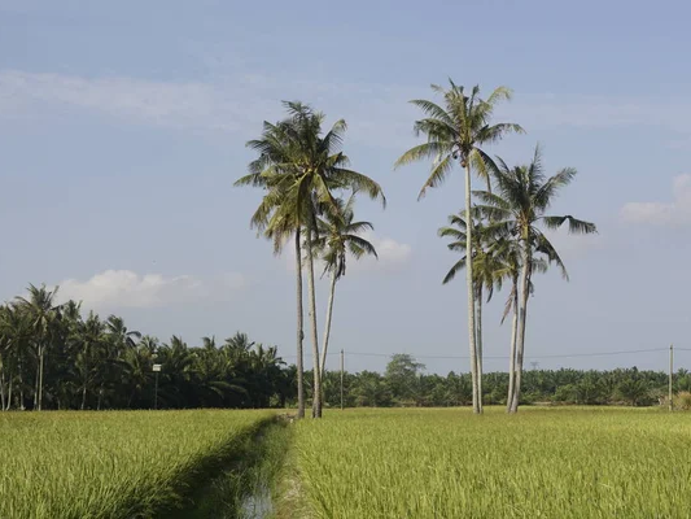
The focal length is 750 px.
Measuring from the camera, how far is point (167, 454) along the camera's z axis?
1218 cm

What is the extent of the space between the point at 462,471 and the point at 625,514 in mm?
3162

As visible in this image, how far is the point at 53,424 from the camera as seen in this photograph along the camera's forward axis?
78.9ft

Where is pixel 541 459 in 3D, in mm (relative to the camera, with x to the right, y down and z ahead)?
(2798, 2861, 10688)

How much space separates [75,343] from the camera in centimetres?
6452

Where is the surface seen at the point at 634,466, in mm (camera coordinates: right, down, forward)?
(3836, 2743, 9911)

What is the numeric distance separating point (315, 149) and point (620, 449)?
2378 centimetres

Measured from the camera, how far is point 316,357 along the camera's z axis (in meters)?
36.1

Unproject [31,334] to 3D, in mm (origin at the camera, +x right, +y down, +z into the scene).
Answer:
(-25351, 6020, 60916)

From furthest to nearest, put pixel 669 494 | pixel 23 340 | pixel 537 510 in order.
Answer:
pixel 23 340, pixel 669 494, pixel 537 510

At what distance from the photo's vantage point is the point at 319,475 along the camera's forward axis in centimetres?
1000

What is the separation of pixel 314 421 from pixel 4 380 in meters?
50.6

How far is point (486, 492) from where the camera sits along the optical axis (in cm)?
731

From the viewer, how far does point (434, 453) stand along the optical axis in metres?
12.5

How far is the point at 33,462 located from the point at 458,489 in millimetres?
6585

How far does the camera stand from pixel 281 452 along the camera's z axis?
69.0 feet

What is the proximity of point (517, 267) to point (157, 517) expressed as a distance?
33.9 metres

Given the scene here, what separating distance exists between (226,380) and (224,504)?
192 feet

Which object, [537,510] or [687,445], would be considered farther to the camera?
[687,445]

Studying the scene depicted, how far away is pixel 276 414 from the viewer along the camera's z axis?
42.4 metres

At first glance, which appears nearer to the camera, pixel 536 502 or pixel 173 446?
pixel 536 502

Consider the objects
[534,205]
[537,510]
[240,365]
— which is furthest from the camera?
[240,365]

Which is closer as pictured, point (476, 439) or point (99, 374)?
point (476, 439)
